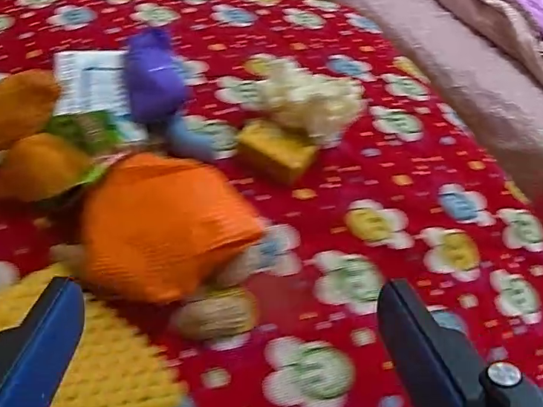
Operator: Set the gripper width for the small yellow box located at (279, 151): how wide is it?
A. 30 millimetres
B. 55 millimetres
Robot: A.
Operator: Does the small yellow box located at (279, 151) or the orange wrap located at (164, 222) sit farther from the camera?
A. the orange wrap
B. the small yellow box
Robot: B.
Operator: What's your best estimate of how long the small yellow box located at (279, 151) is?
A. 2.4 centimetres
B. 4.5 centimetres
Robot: B.
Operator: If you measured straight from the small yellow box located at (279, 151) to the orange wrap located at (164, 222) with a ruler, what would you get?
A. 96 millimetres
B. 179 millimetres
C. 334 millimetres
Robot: A.
